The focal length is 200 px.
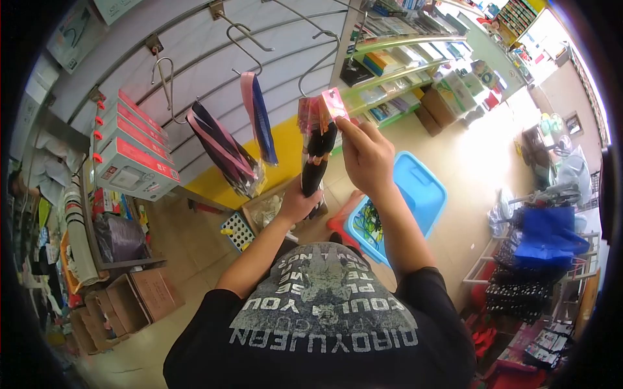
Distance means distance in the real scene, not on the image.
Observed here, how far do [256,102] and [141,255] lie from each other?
171.2 cm

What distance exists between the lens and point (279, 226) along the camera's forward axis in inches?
16.74

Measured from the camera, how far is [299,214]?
1.429 ft

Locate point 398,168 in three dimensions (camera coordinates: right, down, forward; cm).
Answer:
(44.0, -13.5, 92.7)

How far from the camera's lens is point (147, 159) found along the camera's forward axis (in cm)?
23.4

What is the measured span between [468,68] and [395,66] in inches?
34.32

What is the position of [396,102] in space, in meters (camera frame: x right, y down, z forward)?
(0.760, -0.827, 1.526)

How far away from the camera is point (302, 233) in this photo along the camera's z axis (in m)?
1.50

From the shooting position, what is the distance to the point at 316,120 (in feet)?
0.98

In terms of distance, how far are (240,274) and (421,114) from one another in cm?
211.7

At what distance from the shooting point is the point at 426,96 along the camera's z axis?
4.831 ft

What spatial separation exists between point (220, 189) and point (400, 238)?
0.88 metres

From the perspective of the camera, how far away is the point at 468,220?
170.8cm

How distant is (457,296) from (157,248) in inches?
113.30

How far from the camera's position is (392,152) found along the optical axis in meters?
0.27

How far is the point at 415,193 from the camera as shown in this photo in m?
0.98

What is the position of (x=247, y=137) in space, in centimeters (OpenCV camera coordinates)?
(-22.4, -20.2, 65.0)

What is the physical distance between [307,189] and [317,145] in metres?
0.12
